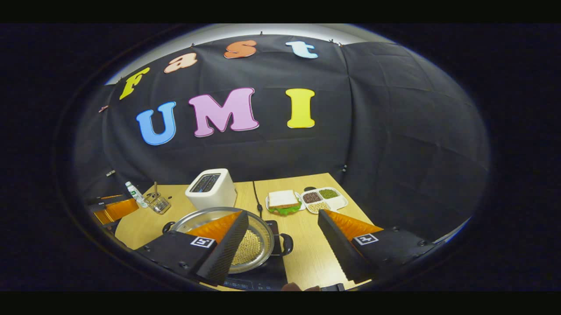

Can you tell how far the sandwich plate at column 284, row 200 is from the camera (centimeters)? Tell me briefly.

Estimated at 42.5 centimeters.

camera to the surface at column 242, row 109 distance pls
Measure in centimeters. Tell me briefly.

Roughly 57.6 centimeters from the viewpoint.

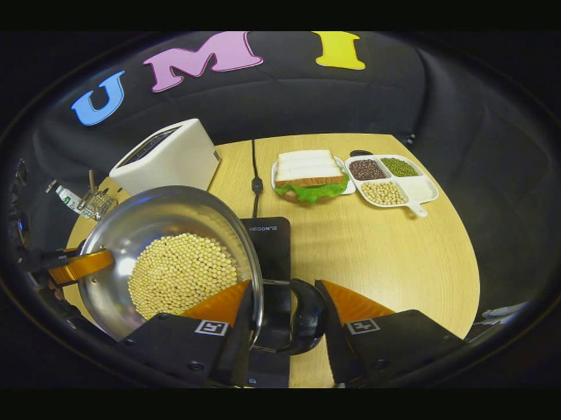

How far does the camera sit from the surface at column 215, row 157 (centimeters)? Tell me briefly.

Roughly 35.8 centimeters.

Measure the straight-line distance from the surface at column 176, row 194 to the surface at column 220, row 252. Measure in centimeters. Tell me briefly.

Close to 9.4 centimeters.

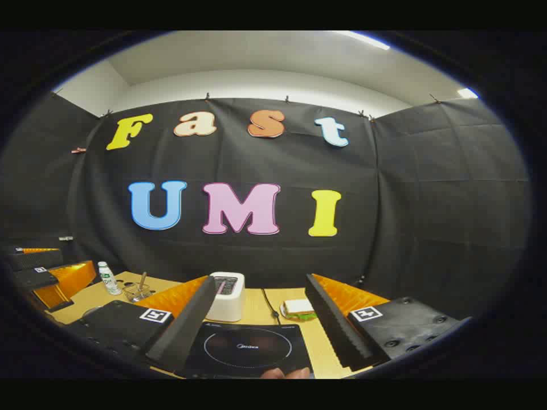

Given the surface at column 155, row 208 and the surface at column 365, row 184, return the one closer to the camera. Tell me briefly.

The surface at column 155, row 208, it seems.

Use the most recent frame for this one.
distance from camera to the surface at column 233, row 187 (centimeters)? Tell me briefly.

Maybe 77.4 centimeters.

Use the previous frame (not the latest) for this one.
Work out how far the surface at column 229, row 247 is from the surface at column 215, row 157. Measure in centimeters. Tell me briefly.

26.6 centimeters

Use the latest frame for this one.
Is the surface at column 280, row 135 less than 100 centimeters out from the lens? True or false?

true

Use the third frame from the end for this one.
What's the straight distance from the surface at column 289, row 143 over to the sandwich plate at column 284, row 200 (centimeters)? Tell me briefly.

Close to 39.4 centimeters.

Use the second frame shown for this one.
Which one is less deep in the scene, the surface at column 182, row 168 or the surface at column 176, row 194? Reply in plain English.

The surface at column 176, row 194, by the look of it.

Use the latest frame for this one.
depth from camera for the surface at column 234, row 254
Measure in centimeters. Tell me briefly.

Around 76.6 centimeters.

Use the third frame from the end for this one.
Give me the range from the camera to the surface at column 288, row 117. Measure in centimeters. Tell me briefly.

Somewhere near 63.3 centimeters.

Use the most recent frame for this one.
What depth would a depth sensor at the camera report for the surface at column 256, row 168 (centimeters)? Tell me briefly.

78.8 centimeters or so.

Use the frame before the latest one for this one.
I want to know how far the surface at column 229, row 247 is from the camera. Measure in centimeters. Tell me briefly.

Maybe 18.3 centimeters.

